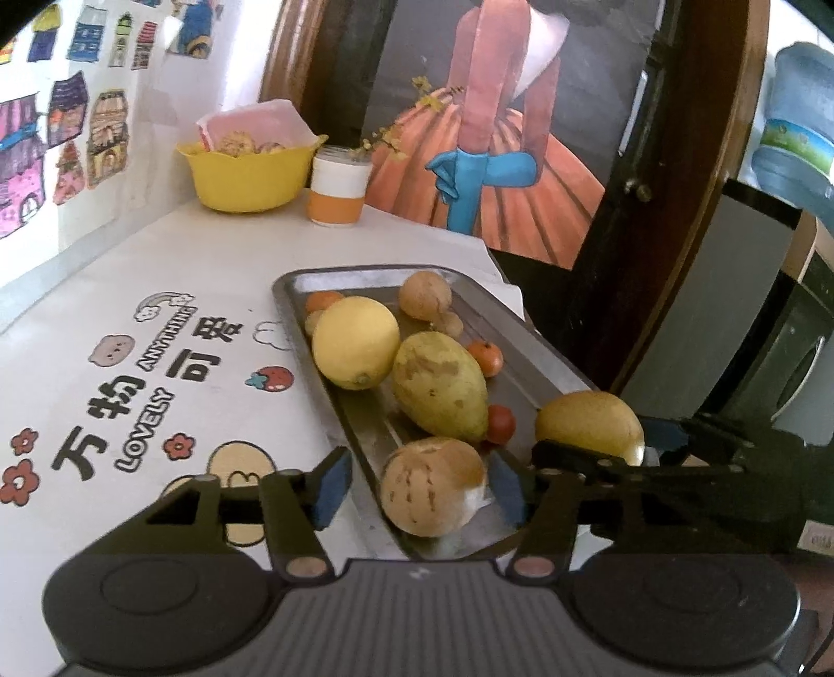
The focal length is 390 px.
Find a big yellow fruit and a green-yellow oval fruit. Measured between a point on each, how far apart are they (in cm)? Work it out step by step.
Big yellow fruit: pixel (357, 332), depth ~ 22.3 cm
Green-yellow oval fruit: pixel (438, 381), depth ~ 20.4 cm
Difference across the image ~ 5.4 cm
Depth difference = 22.3 - 20.4 = 1.9 cm
Total distance = sqrt(difference across the image**2 + depth difference**2) = sqrt(5.4**2 + 1.9**2) = 5.7 cm
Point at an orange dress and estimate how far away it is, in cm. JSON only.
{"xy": [542, 222], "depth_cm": 87.0}
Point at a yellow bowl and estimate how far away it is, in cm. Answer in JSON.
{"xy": [259, 182], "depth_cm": 42.7}
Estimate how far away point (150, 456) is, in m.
0.161
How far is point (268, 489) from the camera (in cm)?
9.1
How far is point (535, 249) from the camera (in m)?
0.914
